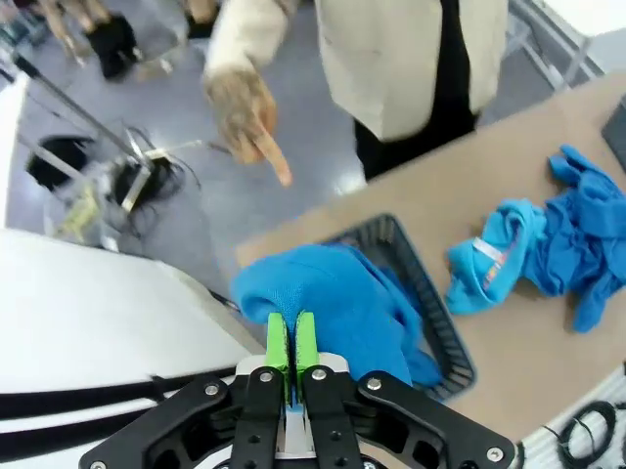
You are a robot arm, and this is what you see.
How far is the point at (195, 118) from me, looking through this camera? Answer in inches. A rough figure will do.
about 76 in

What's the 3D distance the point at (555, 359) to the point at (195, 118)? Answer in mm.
about 2025 mm

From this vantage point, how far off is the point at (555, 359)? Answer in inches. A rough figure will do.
about 21 in

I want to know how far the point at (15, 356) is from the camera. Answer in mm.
about 474 mm

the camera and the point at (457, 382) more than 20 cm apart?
yes

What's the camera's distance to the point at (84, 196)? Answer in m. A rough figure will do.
about 1.85 m

